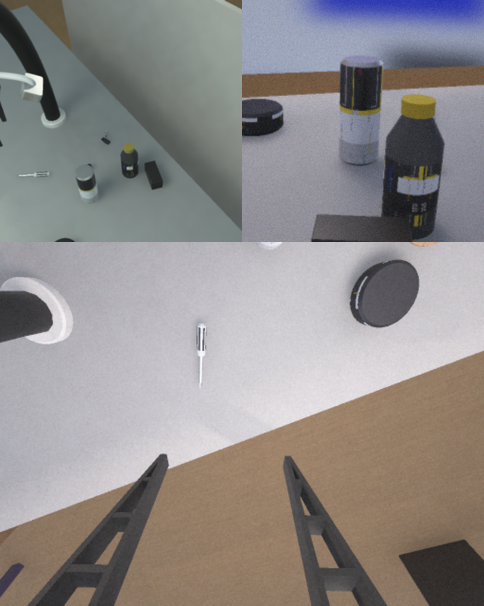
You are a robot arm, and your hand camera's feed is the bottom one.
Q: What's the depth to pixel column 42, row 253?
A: I'd estimate 31.8 cm.
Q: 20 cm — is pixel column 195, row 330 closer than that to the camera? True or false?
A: false
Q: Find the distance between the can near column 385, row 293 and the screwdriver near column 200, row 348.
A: Best guess: 28.3 cm.
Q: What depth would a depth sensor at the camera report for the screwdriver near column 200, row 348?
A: Estimated at 37.3 cm.
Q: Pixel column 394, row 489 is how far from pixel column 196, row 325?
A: Best guess: 218.5 cm.
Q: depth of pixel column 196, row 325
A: That's 36.9 cm.
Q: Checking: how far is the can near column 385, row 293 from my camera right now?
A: I'd say 32.0 cm.
